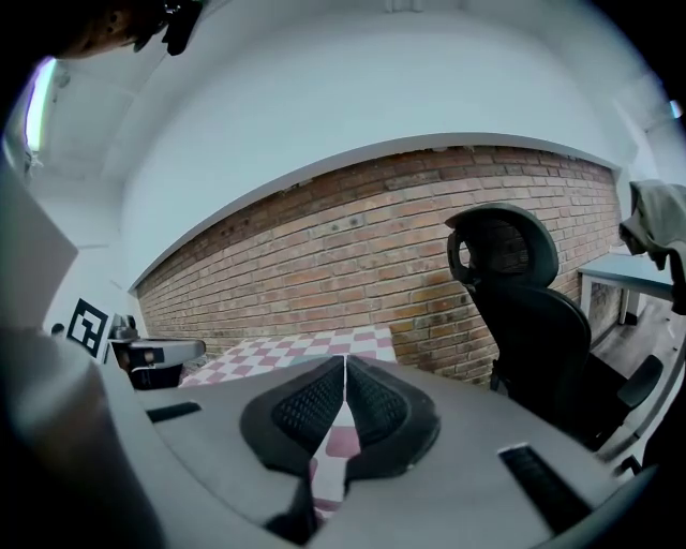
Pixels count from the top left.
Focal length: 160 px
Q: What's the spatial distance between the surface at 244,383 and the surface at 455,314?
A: roughly 75.9 cm
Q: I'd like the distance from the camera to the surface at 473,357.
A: roughly 60.0 cm
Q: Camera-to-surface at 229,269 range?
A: roughly 80.3 cm
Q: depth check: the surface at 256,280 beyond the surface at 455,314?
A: yep
